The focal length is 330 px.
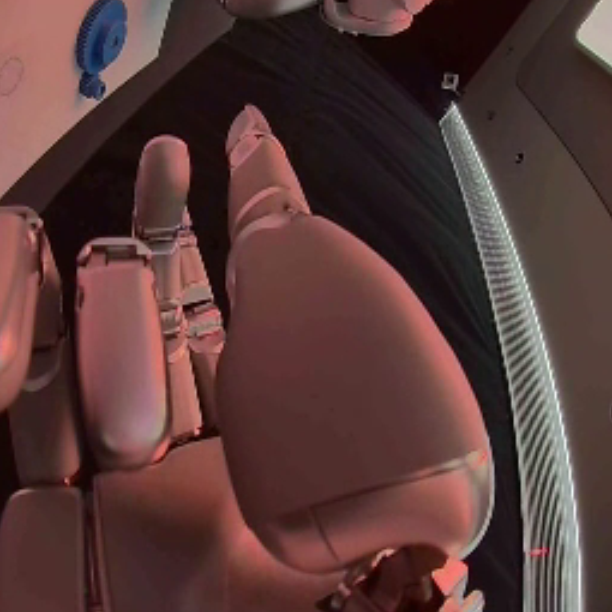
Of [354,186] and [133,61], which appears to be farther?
[354,186]

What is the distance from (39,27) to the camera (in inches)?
5.18

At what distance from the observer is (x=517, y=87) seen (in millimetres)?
2086

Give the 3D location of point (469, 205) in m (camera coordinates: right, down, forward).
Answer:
(1.217, -0.551, 2.194)

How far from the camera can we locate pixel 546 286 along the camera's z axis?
58.10 inches

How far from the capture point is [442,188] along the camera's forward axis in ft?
6.759

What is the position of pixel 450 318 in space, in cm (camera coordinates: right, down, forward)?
(65.3, 5.7, 141.3)

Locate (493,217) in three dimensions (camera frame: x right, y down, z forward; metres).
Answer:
(1.267, -0.429, 1.960)

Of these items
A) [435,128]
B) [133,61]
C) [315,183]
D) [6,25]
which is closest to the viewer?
[6,25]

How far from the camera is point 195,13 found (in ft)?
1.329

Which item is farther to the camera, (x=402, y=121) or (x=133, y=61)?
(x=402, y=121)

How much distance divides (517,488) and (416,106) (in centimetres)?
251.7

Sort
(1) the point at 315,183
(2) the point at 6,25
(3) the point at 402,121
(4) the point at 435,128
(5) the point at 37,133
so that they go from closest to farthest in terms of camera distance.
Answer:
(2) the point at 6,25, (5) the point at 37,133, (1) the point at 315,183, (3) the point at 402,121, (4) the point at 435,128

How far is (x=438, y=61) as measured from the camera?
2.568m

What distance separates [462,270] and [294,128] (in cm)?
110.8

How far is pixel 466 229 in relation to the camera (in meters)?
2.026

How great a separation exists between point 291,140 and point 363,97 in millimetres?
1003

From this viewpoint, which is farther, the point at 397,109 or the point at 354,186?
the point at 397,109

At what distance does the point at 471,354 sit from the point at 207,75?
1474 millimetres

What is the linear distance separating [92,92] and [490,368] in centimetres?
172.8

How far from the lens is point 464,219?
2091 mm

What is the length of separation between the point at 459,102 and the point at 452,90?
0.384ft

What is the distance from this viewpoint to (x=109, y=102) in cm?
30.4
